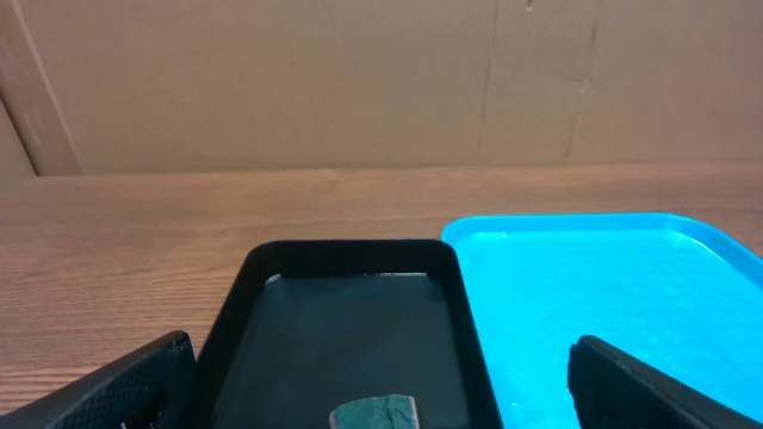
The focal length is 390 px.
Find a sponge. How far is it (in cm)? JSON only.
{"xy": [388, 411], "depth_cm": 22.8}
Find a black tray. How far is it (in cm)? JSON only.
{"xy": [342, 328], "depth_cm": 31.6}
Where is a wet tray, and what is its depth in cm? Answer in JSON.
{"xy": [639, 279], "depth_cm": 36.7}
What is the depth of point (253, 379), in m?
0.275
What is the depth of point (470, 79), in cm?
55.2
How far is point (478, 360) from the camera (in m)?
0.251
